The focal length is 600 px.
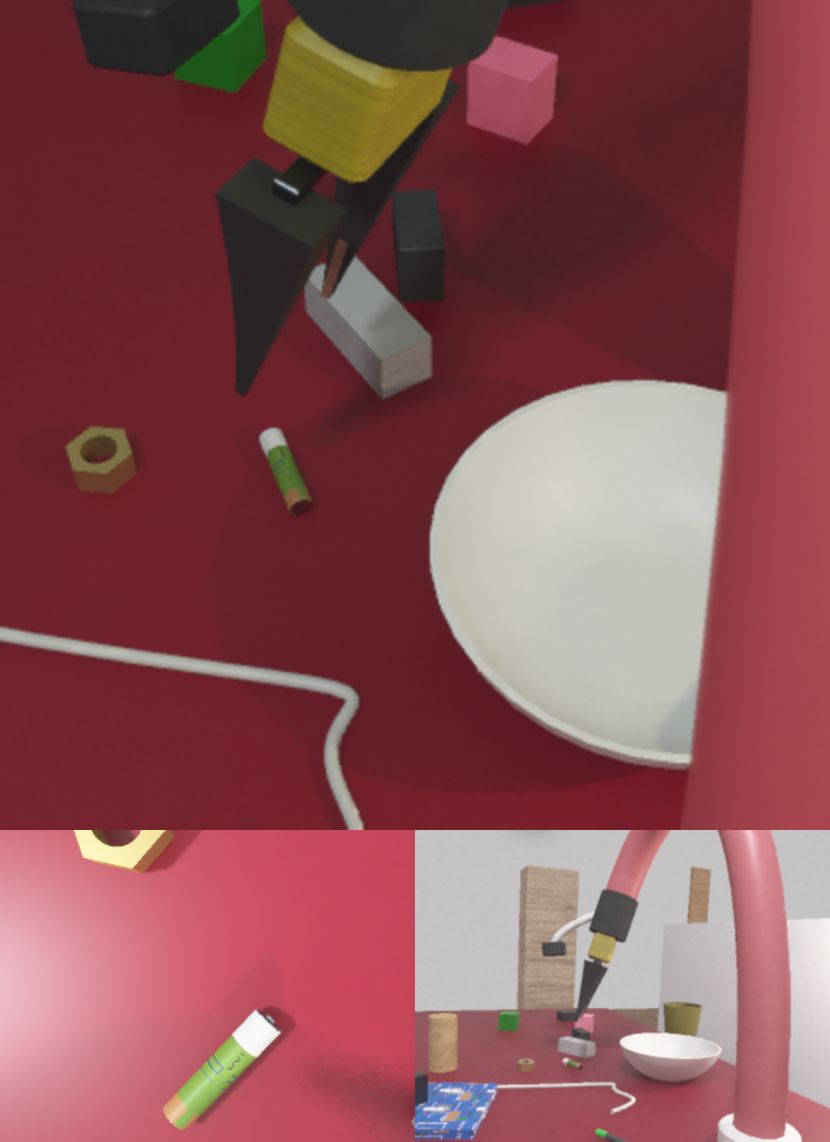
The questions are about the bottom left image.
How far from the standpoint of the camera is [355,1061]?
0.188 metres

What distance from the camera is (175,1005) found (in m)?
0.194

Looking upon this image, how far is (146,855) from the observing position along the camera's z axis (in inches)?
7.13

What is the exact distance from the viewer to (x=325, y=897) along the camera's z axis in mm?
185

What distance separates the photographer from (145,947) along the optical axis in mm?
194

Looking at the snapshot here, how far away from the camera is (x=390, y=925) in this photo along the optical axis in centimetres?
18.3

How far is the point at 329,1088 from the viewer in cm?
19.0

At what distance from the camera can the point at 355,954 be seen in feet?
0.608

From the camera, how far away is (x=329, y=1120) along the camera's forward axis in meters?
0.190
